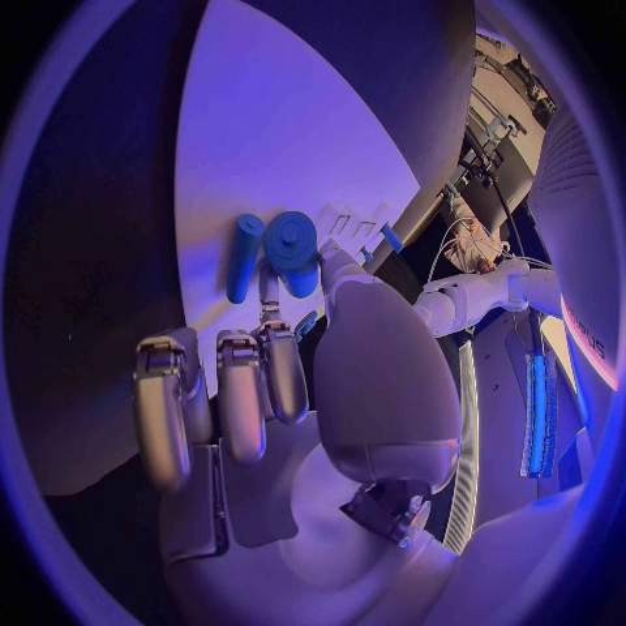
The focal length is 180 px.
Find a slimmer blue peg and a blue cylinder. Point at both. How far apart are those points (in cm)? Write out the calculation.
Slimmer blue peg: at (245, 254), depth ≈ 8.7 cm
Blue cylinder: at (295, 252), depth ≈ 10.8 cm
Gap across the image ≈ 2.5 cm
Depth gap = 10.8 − 8.7 = 2.1 cm
Distance = √(gap across the image² + depth gap²) = √(2.5² + 2.1²) = 3.3 cm
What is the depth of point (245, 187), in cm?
7.5
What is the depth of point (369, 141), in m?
0.103
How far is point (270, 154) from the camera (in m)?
0.070
